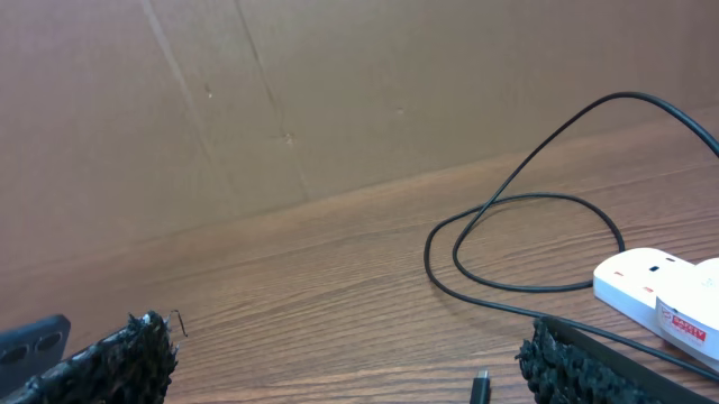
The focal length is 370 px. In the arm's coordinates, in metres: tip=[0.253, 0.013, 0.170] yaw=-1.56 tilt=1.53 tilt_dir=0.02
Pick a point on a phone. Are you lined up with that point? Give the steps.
Phone: pixel (34, 342)
Going straight down, the gripper lands: below the picture
Gap right in the picture ≈ -0.207 m
Gap up in the picture ≈ 0.080 m
Picture right, in the arm's axes = (cos(yaw), sin(yaw)) = (cos(-1.56), sin(-1.56)) = (0.011, -1.000)
Picture up, in the arm's axes = (-sin(yaw), cos(yaw)) = (1.000, 0.011)
Move = gap right × picture right + gap up × picture up = -0.207 × (0.011, -1.000) + 0.080 × (1.000, 0.011) = (0.078, 0.208) m
Target = tip + move = (0.253, 0.013) + (0.078, 0.208) = (0.331, 0.221) m
Distance to move = √(0.078² + 0.208²) = 0.222 m
Lined up (within 0.02 m)? 0.222 ≥ 0.02, so no
